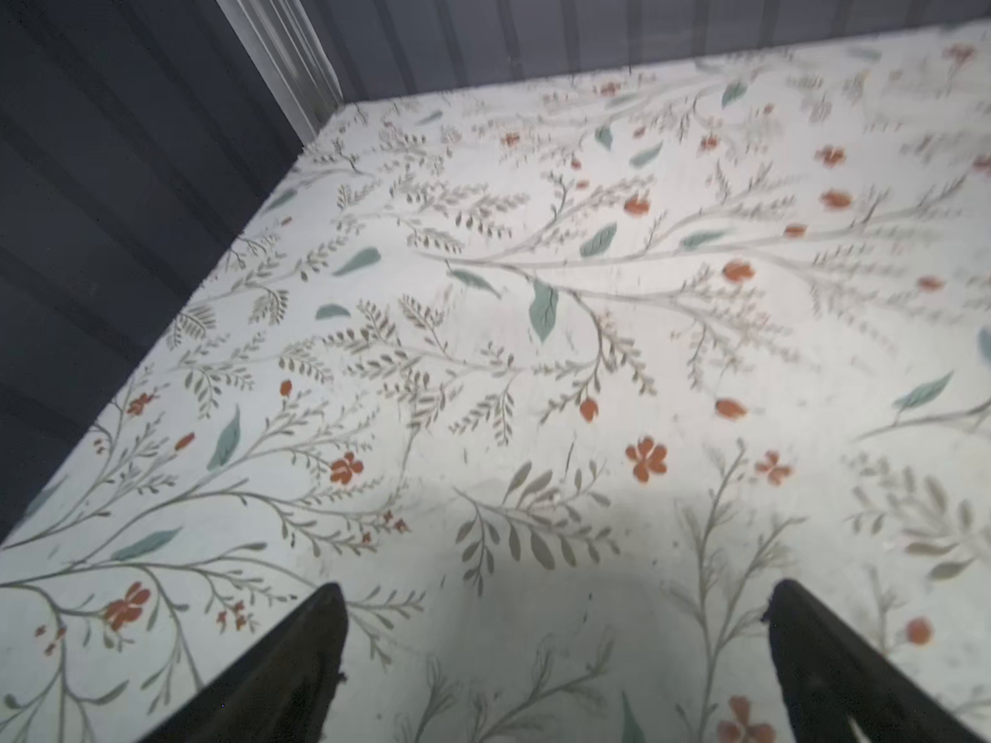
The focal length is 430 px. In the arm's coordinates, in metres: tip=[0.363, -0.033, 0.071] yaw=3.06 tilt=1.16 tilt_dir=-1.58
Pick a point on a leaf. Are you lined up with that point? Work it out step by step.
Leaf: at (159, 537)
Spot straight below the gripper: (580, 648)
Gap right in the image ≈ -0.177 m
Gap up in the image ≈ 0.042 m
Image right, in the arm's axes = (cos(yaw), sin(yaw)) = (cos(3.06), sin(3.06)) = (-0.997, 0.082)
Image up, in the arm's axes = (-sin(yaw), cos(yaw)) = (-0.082, -0.997)
Move = gap right × image right + gap up × image up = -0.177 × (-0.997, 0.082) + 0.042 × (-0.082, -0.997) = (0.173, -0.056) m
Target = tip + move = (0.363, -0.033) + (0.173, -0.056) = (0.536, -0.089) m
Length of the move = √(0.173² + (-0.056)²) = 0.182 m
Lined up (within 0.02 m)? 0.182 ≥ 0.02, so no
